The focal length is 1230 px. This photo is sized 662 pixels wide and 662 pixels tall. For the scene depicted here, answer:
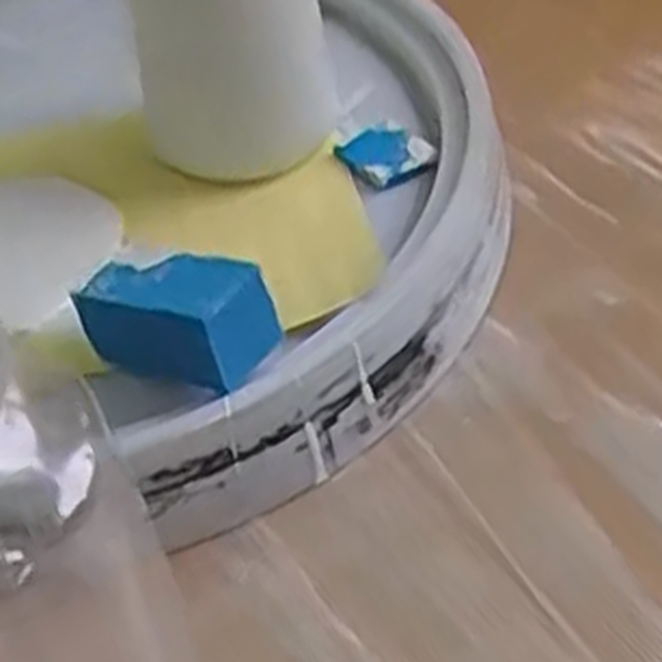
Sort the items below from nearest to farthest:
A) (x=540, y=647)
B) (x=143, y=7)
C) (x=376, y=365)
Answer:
(x=540, y=647) < (x=376, y=365) < (x=143, y=7)

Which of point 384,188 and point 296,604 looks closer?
point 296,604

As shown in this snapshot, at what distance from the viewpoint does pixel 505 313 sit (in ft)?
1.217

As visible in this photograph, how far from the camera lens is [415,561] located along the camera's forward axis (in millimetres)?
315

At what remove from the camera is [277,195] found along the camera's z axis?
40.2cm

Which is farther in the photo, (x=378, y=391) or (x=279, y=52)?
(x=279, y=52)

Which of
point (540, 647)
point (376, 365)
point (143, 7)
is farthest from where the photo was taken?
point (143, 7)

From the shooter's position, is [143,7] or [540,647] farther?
[143,7]

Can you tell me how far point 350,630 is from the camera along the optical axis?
1.005 feet

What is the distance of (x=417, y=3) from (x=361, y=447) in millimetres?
170

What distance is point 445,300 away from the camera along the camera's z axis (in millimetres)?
350

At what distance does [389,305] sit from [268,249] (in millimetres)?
84

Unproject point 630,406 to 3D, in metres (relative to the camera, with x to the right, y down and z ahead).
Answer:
(0.083, 0.021, 0.342)

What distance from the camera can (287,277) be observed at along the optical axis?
404mm

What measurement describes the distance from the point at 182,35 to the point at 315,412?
0.127 metres

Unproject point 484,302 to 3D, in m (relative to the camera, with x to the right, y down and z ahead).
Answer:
(0.046, -0.008, 0.369)

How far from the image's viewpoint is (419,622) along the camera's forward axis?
30.4 cm

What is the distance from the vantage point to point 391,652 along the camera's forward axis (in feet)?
0.990

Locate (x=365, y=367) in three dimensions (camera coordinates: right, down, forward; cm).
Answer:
(0.9, 1.0, 32.9)

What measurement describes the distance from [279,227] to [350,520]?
0.116m

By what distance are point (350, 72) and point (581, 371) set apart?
136 millimetres

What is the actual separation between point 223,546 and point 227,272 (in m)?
0.072

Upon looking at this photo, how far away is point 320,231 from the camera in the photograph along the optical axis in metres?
0.403
